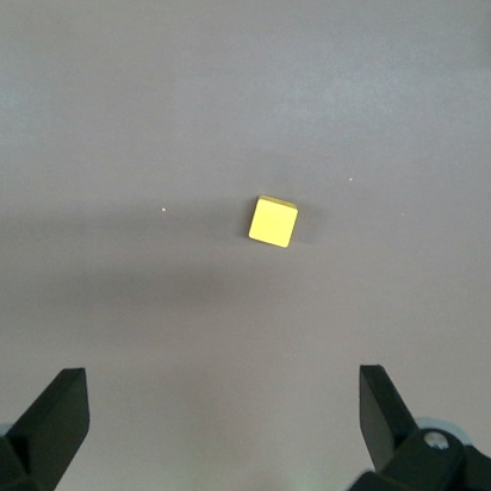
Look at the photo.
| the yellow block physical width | 49 mm |
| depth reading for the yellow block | 554 mm |
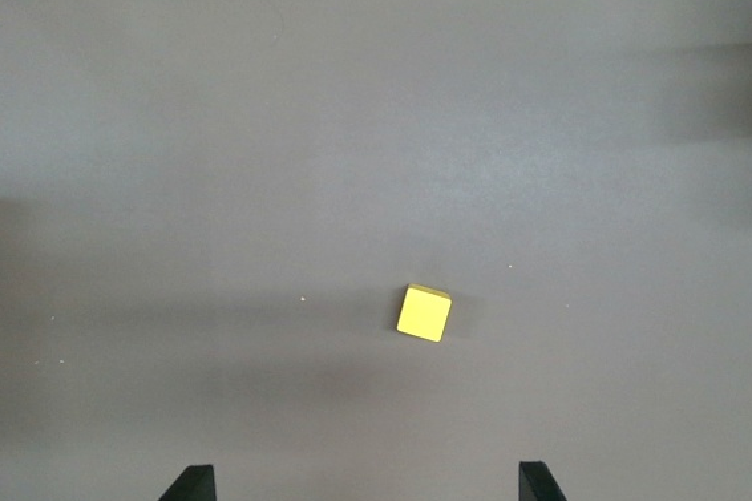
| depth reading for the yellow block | 557 mm |
